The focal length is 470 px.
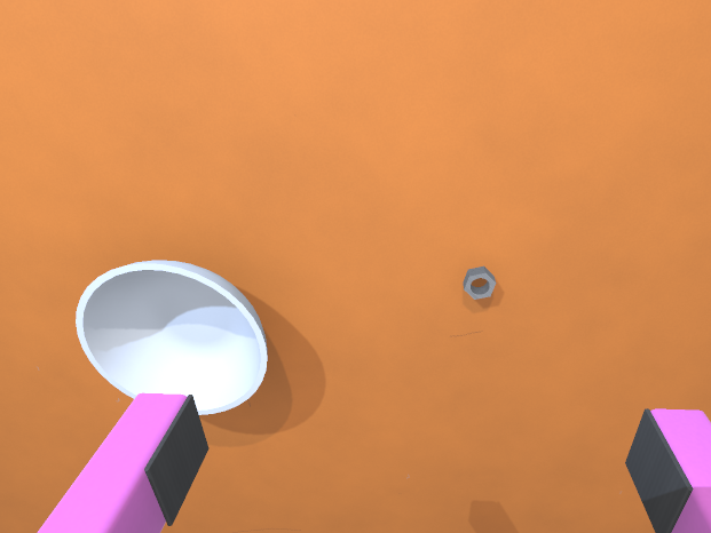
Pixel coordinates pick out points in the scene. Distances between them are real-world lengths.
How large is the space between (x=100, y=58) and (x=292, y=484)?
0.817 ft

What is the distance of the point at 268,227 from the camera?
0.706 feet

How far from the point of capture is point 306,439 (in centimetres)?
27.8

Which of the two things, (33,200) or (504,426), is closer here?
(33,200)

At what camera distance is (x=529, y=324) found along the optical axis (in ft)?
0.729

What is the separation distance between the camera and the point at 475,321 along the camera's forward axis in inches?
8.87

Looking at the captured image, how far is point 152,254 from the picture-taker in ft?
0.753

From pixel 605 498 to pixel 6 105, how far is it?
36.7 centimetres

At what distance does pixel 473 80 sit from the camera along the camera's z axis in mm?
175

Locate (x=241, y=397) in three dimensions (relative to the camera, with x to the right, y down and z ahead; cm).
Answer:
(-5.3, 6.2, 22.8)

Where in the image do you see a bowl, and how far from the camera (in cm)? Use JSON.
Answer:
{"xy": [173, 334], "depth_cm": 24.6}

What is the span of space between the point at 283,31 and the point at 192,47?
0.035 metres

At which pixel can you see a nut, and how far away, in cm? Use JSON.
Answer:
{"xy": [479, 291], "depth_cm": 21.3}

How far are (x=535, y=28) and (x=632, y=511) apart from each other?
11.39 inches

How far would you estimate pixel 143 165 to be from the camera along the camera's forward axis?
0.209 m

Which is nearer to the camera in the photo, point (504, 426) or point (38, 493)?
point (504, 426)

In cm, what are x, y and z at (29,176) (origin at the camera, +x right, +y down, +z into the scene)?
(-14.0, -3.9, 21.8)

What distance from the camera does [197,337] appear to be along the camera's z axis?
24.5cm
